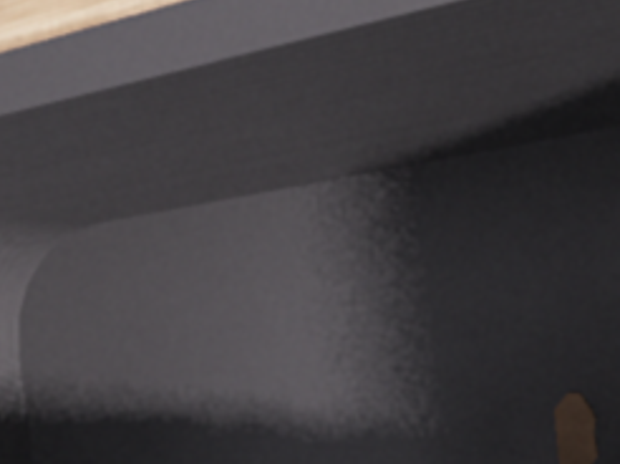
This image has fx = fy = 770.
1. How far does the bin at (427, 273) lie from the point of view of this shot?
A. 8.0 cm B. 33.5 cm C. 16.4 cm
C.
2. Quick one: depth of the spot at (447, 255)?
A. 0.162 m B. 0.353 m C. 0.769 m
A.
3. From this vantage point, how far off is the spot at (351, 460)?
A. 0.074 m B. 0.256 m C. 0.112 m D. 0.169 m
D.
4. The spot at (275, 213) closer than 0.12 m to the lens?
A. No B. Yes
A.
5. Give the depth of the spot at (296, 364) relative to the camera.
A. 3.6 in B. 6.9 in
B.
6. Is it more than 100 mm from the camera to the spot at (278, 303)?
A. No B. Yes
B.
